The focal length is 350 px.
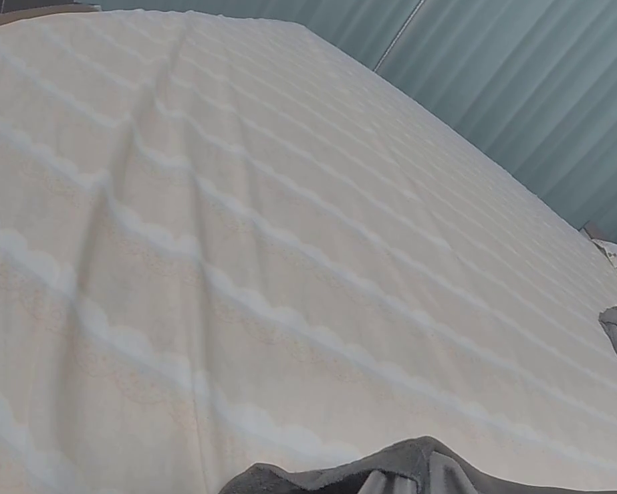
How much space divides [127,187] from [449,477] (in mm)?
278

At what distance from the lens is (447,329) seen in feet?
1.002

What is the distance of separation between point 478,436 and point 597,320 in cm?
55.7

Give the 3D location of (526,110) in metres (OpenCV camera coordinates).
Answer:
(0.891, -0.619, 1.244)

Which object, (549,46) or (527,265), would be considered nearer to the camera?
(527,265)

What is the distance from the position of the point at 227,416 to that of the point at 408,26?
59.21 inches

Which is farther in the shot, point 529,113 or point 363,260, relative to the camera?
point 529,113

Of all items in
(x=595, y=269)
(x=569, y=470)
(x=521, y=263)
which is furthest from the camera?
(x=595, y=269)

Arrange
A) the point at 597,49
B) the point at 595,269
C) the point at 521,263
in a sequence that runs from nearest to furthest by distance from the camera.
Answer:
the point at 521,263
the point at 595,269
the point at 597,49

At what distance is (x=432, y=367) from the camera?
0.856 ft

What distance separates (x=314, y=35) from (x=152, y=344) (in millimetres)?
1198

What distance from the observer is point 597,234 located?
52.40 inches

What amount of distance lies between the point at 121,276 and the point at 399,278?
0.237 meters

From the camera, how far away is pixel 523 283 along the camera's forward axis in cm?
47.3

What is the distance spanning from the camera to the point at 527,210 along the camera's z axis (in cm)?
87.7

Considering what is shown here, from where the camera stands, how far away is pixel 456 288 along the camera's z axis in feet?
1.199

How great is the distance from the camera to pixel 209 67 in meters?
0.496

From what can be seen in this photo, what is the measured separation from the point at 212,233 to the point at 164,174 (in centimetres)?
7.3

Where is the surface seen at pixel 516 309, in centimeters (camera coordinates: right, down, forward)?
(27.1, 8.0, 39.6)

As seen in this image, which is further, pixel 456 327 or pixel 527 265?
pixel 527 265

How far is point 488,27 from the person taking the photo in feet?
3.739

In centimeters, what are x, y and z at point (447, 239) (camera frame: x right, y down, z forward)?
(18.6, -1.2, 44.4)

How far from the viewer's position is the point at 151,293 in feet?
0.692
